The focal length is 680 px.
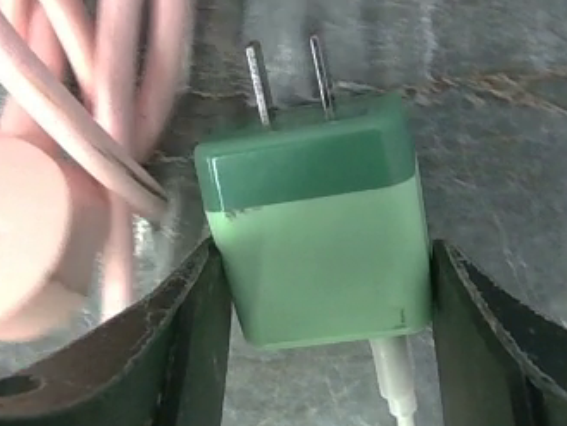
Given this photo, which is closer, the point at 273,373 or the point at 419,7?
the point at 419,7

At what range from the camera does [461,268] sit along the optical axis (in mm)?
123

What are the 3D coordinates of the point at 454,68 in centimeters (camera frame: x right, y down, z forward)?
(3.7, -3.1, 14.2)

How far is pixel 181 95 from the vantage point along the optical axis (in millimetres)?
157

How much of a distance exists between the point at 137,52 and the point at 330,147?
1.74 inches

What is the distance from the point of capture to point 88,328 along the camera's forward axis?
0.612 ft

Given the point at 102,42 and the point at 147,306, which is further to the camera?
the point at 102,42

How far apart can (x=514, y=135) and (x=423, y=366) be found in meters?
0.06

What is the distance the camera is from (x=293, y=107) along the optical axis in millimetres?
148

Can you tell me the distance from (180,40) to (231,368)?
0.09 m

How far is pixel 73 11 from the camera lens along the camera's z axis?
0.439 ft

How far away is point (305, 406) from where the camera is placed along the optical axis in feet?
0.60

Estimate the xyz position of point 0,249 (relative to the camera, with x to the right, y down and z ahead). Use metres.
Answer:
(-0.050, 0.006, 0.125)

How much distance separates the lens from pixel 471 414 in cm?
10.2

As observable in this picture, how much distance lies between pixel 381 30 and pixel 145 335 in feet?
0.27

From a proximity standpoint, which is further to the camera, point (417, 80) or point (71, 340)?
point (71, 340)

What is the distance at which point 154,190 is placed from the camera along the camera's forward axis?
5.71 inches

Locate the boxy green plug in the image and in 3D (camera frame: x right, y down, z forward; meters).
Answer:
(314, 223), at (0.006, 0.002, 0.129)
